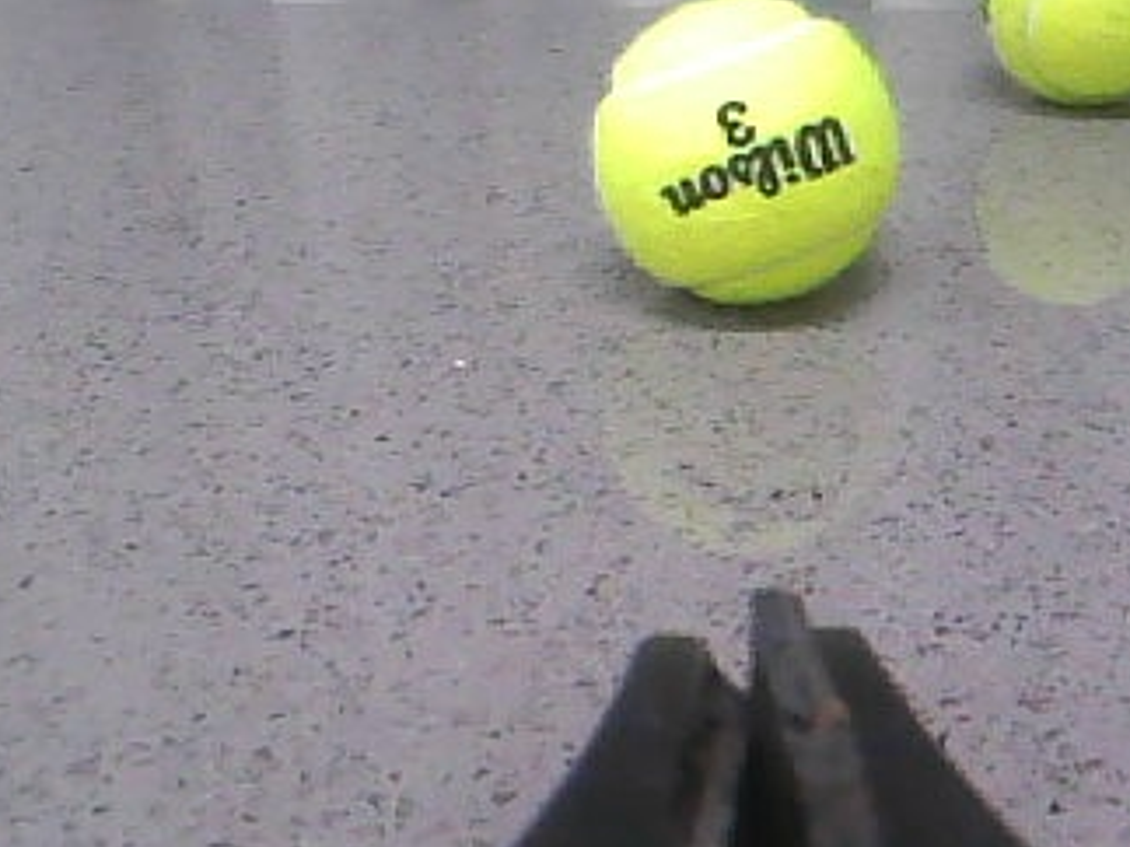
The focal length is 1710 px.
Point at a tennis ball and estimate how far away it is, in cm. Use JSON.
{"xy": [750, 127], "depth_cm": 35.9}
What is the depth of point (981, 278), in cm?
40.4
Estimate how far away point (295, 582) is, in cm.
28.8
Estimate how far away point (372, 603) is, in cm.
28.2
